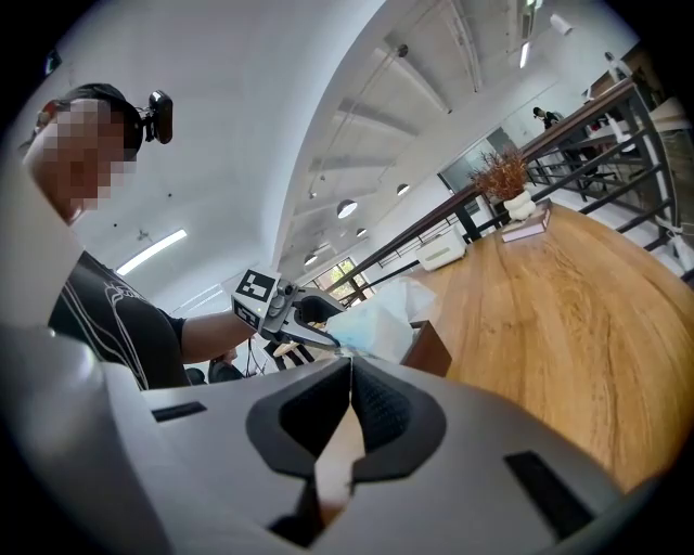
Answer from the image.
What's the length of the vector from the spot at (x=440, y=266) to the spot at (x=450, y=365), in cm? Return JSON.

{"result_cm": 53.8}

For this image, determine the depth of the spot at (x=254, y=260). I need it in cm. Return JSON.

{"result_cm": 321.9}

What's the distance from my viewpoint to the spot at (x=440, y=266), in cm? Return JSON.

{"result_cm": 67.8}

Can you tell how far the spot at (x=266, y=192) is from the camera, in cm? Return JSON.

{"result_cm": 209.2}

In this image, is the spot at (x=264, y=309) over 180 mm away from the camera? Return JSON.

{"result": true}

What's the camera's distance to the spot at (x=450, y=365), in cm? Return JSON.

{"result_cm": 24.0}

